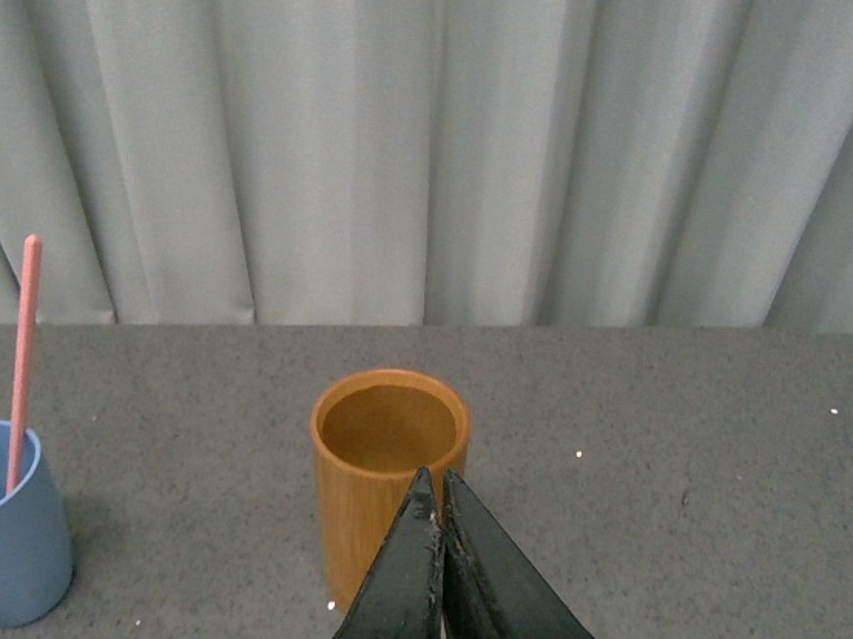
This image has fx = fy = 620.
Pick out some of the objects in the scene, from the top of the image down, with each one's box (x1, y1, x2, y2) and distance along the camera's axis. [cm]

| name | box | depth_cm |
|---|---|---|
| pink stick | [6, 235, 42, 494] | 31.1 |
| orange cup | [310, 369, 470, 611] | 34.5 |

